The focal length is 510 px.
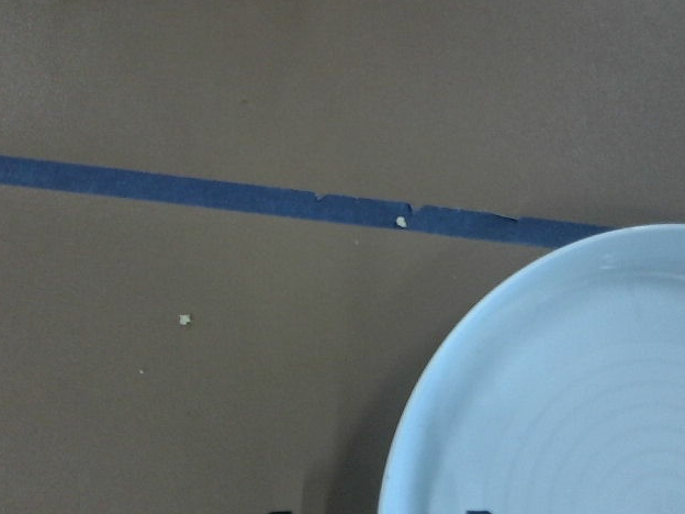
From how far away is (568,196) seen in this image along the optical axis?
0.575ft

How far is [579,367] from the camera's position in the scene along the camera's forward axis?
16.2cm

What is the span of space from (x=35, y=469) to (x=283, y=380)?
8.0 centimetres

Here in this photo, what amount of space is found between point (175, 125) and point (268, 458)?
0.114 m

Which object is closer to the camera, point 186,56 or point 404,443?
point 404,443

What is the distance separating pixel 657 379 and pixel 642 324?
1.8 centimetres

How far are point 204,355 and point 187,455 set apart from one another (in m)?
0.031

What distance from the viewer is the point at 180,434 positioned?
15.9cm

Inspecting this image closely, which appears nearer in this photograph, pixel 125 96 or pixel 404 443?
pixel 404 443

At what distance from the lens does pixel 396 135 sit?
0.176 metres

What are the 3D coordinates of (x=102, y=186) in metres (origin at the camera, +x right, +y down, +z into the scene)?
(-0.080, -0.023, 0.169)

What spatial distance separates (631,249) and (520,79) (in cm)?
7.0

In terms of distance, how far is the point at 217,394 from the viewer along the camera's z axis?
0.529ft

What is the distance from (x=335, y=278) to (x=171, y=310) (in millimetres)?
54

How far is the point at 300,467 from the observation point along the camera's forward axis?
159 mm

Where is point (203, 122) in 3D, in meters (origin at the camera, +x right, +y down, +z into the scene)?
(-0.047, -0.046, 0.174)

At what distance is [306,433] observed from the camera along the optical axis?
6.32 inches

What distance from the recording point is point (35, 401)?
159mm

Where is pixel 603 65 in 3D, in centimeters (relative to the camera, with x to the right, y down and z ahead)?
(9.4, -6.9, 18.3)

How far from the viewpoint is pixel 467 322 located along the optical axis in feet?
0.498

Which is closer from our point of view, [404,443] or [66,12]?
[404,443]
